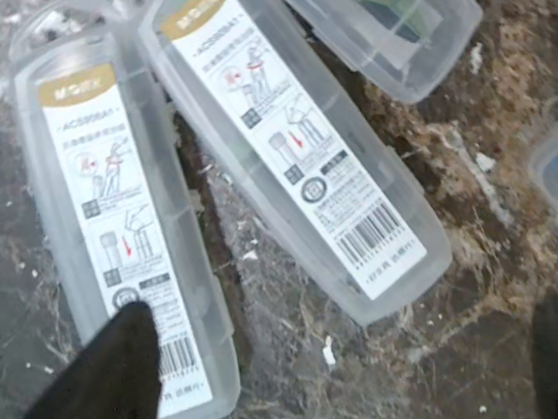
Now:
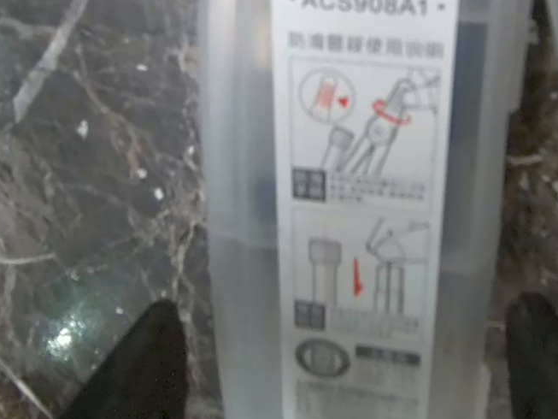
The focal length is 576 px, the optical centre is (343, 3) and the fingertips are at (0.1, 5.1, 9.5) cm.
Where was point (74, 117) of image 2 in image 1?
out of view
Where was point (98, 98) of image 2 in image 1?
out of view
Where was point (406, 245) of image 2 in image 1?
[141, 218]
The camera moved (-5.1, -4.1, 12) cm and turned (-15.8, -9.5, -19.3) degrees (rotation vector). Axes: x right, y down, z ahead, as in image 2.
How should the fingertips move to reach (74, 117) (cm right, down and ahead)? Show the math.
Match in image 1: out of view, so can't triangulate
Depth by eye ≈ 11.1 cm
Right of the camera = (x - centre x) × depth / focal length = (74 - 343) × 11.1 / 576 = -5.2 cm
Down from the camera = (y - centre y) × depth / focal length = (117 - 3) × 11.1 / 576 = 2.2 cm
From the fingertips = (right, down, depth) - fingertips = (-5.2, 2.2, 11.1) - (0.1, 5.1, 9.5) = (-5.3, -2.9, 1.6) cm
If I closed now, would that point be between the fingertips? no
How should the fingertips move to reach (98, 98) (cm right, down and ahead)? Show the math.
Match in image 1: out of view, so can't triangulate
Depth by eye ≈ 10.9 cm
Right of the camera = (x - centre x) × depth / focal length = (98 - 343) × 10.9 / 576 = -4.6 cm
Down from the camera = (y - centre y) × depth / focal length = (98 - 3) × 10.9 / 576 = 1.8 cm
From the fingertips = (right, down, depth) - fingertips = (-4.6, 1.8, 10.9) - (0.1, 5.1, 9.5) = (-4.7, -3.3, 1.4) cm
If I closed now, would that point be between the fingertips? no
